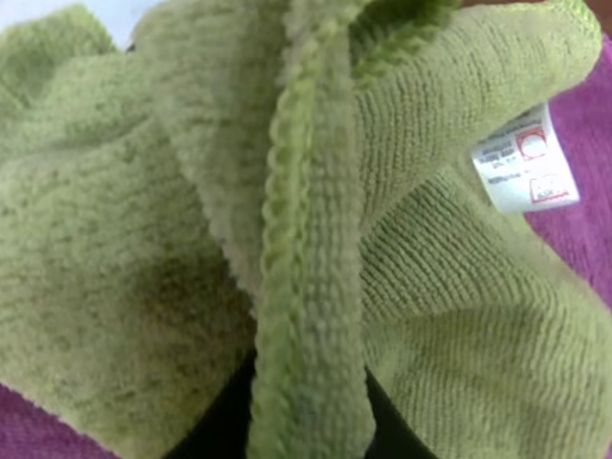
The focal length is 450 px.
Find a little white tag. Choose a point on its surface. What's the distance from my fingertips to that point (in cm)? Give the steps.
Where the fingertips would meet: at (297, 383), depth ≈ 9.5 cm
Little white tag: at (520, 162), depth ≈ 11.0 cm
Ahead = object depth - fingertip depth = 11.0 - 9.5 = 1.5 cm
Right of the fingertips ≈ 5.5 cm
Down from the fingertips ≈ -4.8 cm
Distance = √(ahead² + right² + down²) = √(1.5² + 5.5² + (-4.8)²) = 7.5 cm
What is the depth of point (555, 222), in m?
0.132
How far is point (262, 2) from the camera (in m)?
0.067
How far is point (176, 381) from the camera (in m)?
0.090
